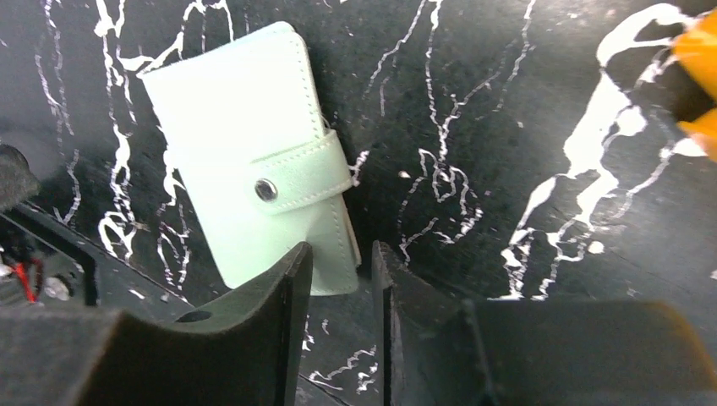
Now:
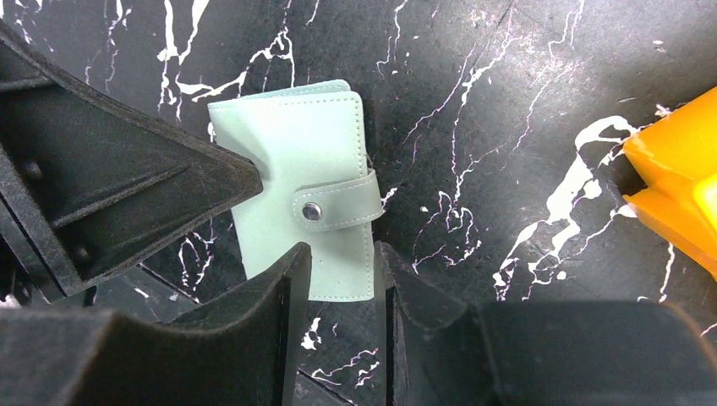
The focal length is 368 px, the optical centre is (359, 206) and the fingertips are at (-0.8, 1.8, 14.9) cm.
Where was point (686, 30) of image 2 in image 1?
out of view
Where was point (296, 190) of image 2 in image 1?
[246, 166]
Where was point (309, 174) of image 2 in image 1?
[257, 144]
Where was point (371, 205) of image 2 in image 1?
[334, 174]
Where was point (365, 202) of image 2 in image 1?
[325, 171]
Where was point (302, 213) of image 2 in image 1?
[255, 193]
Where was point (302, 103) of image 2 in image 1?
[238, 56]
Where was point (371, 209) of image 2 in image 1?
[335, 179]
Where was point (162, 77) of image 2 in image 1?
[104, 55]
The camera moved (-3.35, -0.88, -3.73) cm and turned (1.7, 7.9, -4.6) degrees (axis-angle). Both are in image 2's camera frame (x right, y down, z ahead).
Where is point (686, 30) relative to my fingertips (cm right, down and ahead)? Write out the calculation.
In image 1: out of view, so can't triangulate
Depth by eye ~ 13.3 cm
Right of the camera ~ 12.0 cm
Down from the camera ~ -6.5 cm
From the fingertips = (right, down, depth) - fingertips = (12.0, -6.5, 13.3) - (-0.8, 1.8, 14.9) = (12.8, -8.3, -1.6) cm
Would the fingertips close on that exact spot? no
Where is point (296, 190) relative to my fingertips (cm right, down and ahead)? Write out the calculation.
In image 1: (246, 166)
Lens distortion: small
Without the rotation = (246, 166) rotated by (-1.7, -7.9, 4.6) degrees = (192, 164)
Shift in x = 192 - 296 = -104 px
Pixels from centre = 192 - 359 = -167 px
Depth = (focal length * move right - pixels from centre * move ahead) / shift = (368 * (-3.35) - (-167) * (-3.73)) / (-104) = (-1232.8 - 622.91) / (-104) = -1855.71 / (-104) = 17.8 cm
Right of the camera = (x - centre x) * depth / focal length = (296 - 359) * 17.8 / 368 = -3.0 cm
Down from the camera = (y - centre y) * depth / focal length = (190 - 206) * 17.8 / 368 = -0.8 cm
From the fingertips = (right, down, depth) - fingertips = (-3.0, -0.8, 17.8) - (-0.8, 1.8, 14.9) = (-2.2, -2.6, 2.9) cm
Would the fingertips close on that exact spot? no
